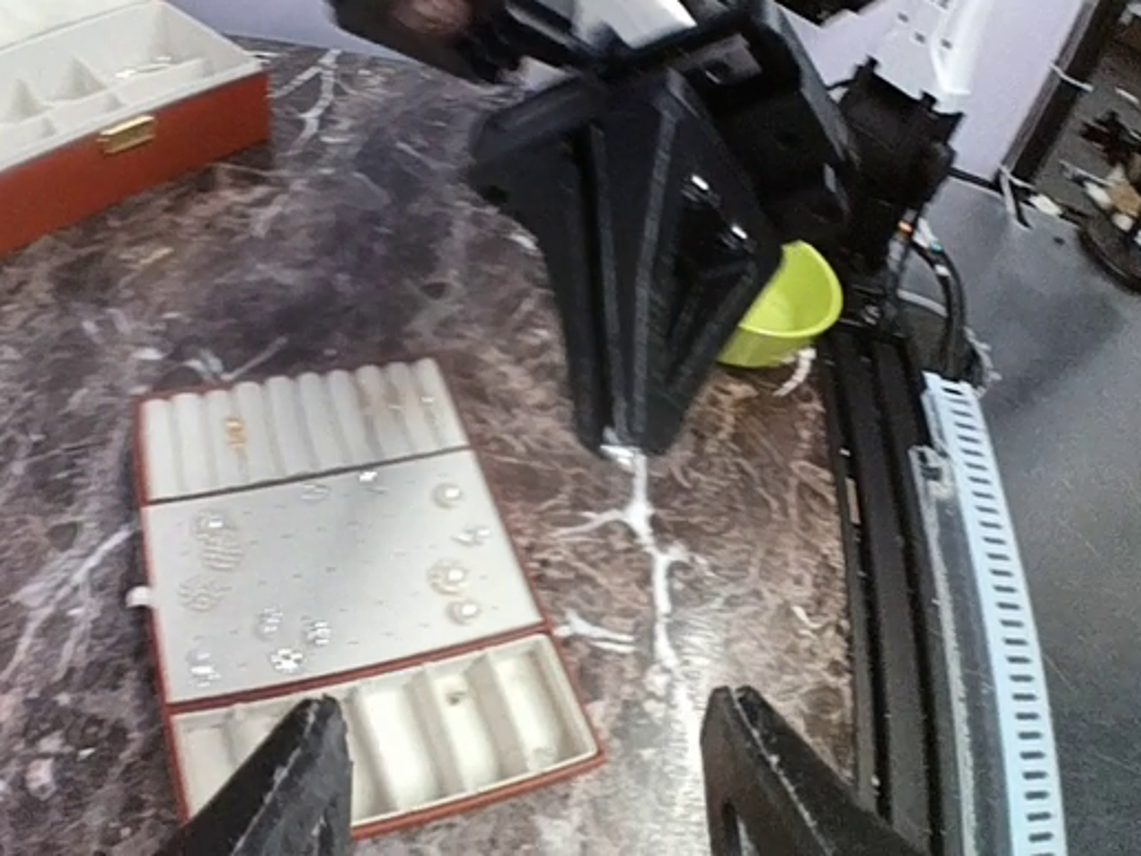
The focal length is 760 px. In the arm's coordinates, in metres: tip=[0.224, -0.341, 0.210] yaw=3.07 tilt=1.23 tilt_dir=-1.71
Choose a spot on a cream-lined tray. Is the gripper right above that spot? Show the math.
Cream-lined tray: at (332, 552)
Spot straight below the gripper: below the picture
Error right in the picture: about -0.050 m
Error up in the picture: about 0.120 m
Picture right, in the arm's axes = (cos(yaw), sin(yaw)) = (cos(3.07), sin(3.07)) = (-0.997, 0.072)
Picture up, in the arm's axes = (-sin(yaw), cos(yaw)) = (-0.072, -0.997)
Move = error right * picture right + error up * picture up = -0.050 * (-0.997, 0.072) + 0.120 * (-0.072, -0.997) = (0.041, -0.123) m
Target = tip + move = (0.224, -0.341) + (0.041, -0.123) = (0.265, -0.464) m
Distance to move = sqrt(0.041^2 + (-0.123)^2) = 0.130 m
Lined up (within 0.02 m)? 0.130 >= 0.02, so no
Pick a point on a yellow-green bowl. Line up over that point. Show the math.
Yellow-green bowl: at (802, 303)
Spot straight below the gripper: below the picture
Error right in the picture: about 0.205 m
Error up in the picture: about 0.302 m
Picture right, in the arm's axes = (cos(yaw), sin(yaw)) = (cos(3.07), sin(3.07)) = (-0.997, 0.072)
Picture up, in the arm's axes = (-sin(yaw), cos(yaw)) = (-0.072, -0.997)
Move = error right * picture right + error up * picture up = 0.205 * (-0.997, 0.072) + 0.302 * (-0.072, -0.997) = (-0.226, -0.286) m
Target = tip + move = (0.224, -0.341) + (-0.226, -0.286) = (-0.002, -0.627) m
Distance to move = sqrt((-0.226)^2 + (-0.286)^2) = 0.365 m
Lined up to begin with (within 0.02 m)? 0.365 >= 0.02, so no
